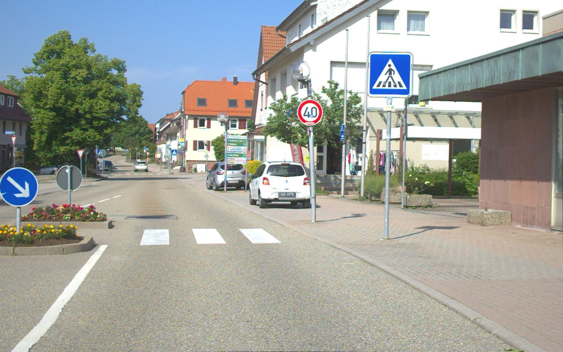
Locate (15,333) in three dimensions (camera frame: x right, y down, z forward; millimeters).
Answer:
(-2274, 1383, 8669)

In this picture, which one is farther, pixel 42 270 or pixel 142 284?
pixel 42 270

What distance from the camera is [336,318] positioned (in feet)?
31.5

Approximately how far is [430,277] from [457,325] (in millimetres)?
3429

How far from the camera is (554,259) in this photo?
14880 millimetres

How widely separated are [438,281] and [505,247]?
4714 mm

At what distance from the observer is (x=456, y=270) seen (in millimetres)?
13459

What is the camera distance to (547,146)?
20.7 meters

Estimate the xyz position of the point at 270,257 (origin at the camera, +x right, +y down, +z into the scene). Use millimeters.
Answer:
(-147, 1295, 15461)

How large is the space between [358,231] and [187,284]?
8.92 metres

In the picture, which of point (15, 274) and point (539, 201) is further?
point (539, 201)

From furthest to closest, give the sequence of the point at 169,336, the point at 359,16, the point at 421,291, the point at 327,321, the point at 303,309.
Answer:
the point at 359,16
the point at 421,291
the point at 303,309
the point at 327,321
the point at 169,336

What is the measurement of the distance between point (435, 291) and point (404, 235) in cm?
817

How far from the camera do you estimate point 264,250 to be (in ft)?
54.6

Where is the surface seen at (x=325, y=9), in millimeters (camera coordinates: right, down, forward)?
(2179, -7770, 48312)

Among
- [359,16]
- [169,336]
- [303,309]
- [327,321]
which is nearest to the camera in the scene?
[169,336]

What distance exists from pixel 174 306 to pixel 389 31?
38.2 meters

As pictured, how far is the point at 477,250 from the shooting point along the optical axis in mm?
16319

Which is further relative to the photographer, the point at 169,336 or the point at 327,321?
the point at 327,321

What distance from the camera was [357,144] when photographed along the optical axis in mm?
48572

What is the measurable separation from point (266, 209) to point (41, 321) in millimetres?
21046

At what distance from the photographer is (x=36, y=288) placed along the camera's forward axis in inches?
460

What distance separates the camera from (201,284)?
12.2 m
